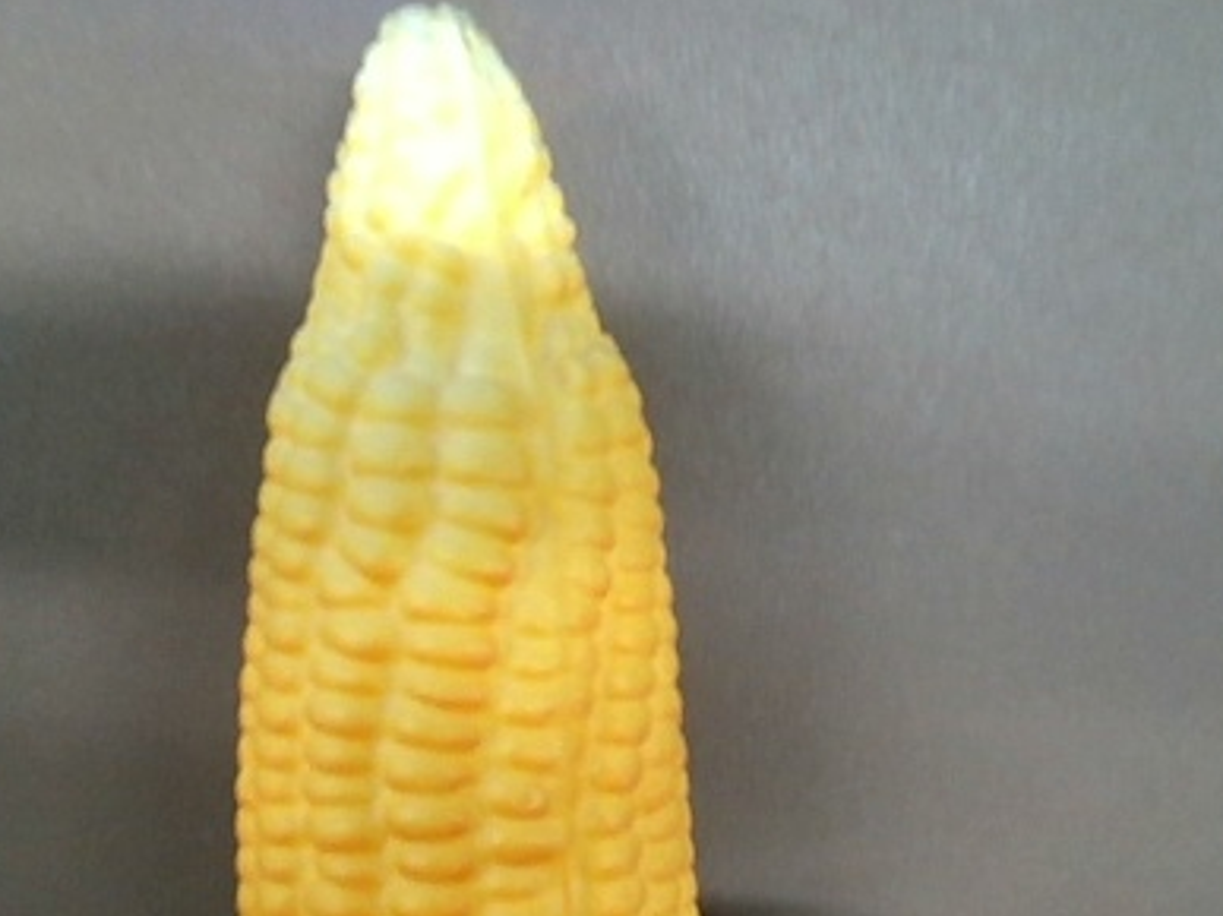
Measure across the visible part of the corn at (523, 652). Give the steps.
True size ≈ 4.2 cm
Edges: (248, 652), (674, 652)
Size in pixels = 674 - 248 = 426 px
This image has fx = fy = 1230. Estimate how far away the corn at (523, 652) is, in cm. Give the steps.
Distance from the camera = focal length × true size / size in pixels = 1230 × 4.2 / 426 = 12.1 cm
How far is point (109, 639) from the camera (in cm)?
14.1
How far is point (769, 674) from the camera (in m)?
0.143
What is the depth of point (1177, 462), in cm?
13.8
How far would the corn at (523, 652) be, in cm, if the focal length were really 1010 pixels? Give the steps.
Distance from the camera = focal length × true size / size in pixels = 1010 × 4.2 / 426 = 10.0 cm
